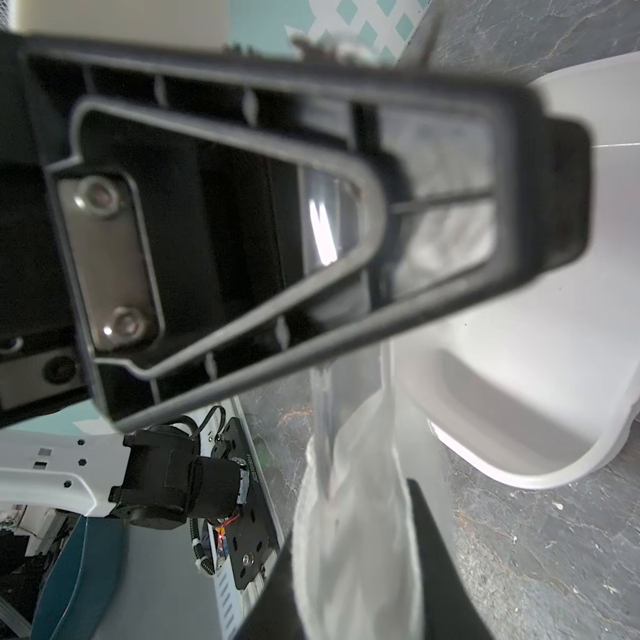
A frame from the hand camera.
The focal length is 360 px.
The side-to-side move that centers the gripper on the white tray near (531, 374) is 12.3 cm to the right.
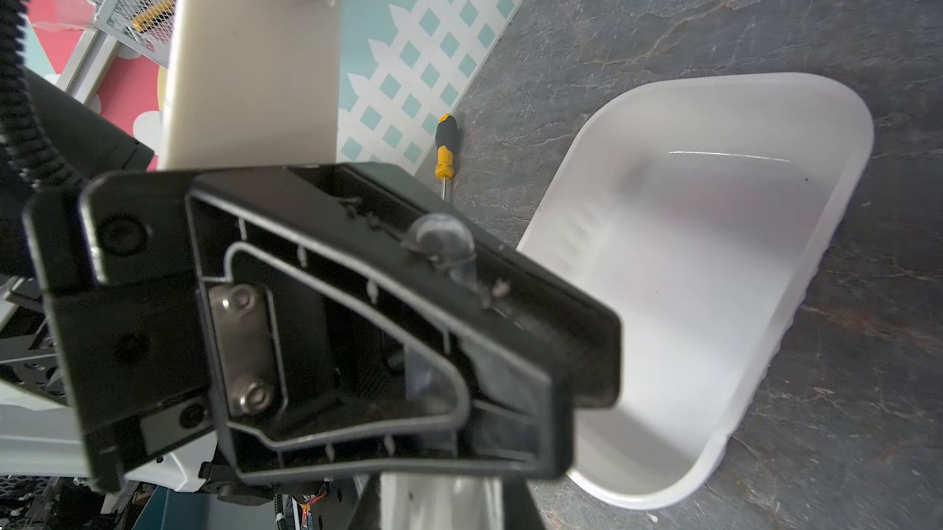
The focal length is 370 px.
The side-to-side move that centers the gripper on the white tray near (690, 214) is 18.6 cm to the right.
